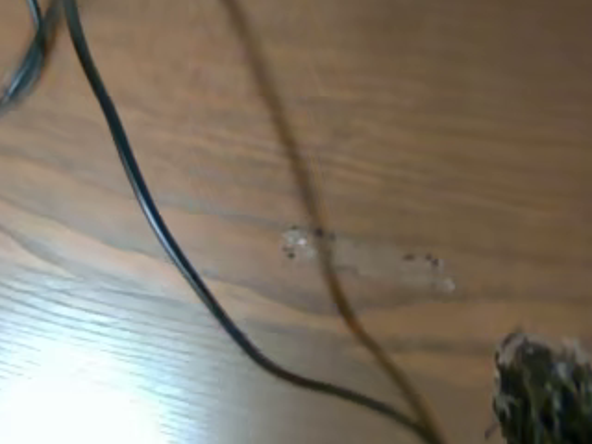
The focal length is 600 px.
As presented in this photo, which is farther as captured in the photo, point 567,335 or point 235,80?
point 567,335

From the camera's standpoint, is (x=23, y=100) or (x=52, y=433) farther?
(x=52, y=433)

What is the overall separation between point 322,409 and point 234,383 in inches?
1.74

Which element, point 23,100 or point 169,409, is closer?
point 23,100

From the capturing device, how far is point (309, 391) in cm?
30.1

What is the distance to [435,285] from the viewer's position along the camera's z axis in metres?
0.30

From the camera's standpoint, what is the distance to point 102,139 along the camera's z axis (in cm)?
28.2

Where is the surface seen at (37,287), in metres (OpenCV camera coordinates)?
(-0.131, 0.034, 0.289)

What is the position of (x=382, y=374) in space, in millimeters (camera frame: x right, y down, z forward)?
(39, 72, 302)

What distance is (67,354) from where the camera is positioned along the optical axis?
29.4 cm

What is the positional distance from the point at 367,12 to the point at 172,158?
113 millimetres

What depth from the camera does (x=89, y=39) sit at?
0.28 meters

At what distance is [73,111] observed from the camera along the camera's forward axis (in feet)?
0.92

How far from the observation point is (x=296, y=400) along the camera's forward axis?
0.30 metres

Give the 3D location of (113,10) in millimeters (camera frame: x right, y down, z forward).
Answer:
(-88, -103, 275)

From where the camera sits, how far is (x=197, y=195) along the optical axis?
0.29 meters

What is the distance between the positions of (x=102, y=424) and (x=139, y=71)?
0.588 feet

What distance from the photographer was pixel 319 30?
281 mm

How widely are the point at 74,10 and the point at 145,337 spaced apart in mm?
166

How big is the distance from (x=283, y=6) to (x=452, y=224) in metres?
0.13

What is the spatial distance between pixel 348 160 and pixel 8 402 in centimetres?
21.3
